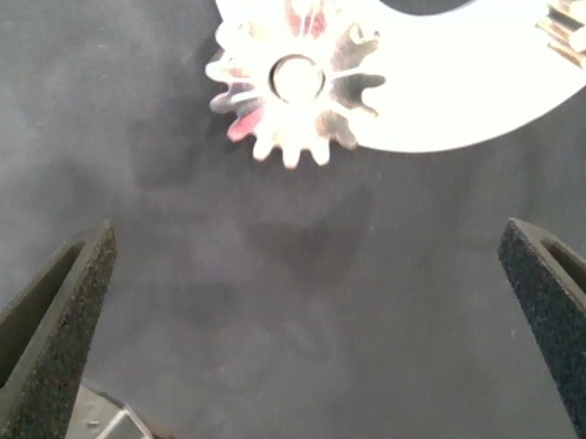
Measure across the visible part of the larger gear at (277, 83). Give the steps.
Physical span ≈ 4.9 cm
Opposite edges: (225, 90), (373, 73)
Apparent span = √((373 − 225)² + (90 − 73)²) = 149 px
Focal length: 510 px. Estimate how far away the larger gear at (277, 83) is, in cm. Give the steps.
Depth = focal length × physical span / apparent span = 510 × 4.9 / 149 = 16.8 cm
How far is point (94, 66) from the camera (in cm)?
18.0
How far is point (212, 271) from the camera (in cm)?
22.9
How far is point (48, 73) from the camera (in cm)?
18.3
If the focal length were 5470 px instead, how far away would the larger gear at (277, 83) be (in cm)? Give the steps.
Depth = focal length × physical span / apparent span = 5470 × 4.9 / 149 = 179.9 cm
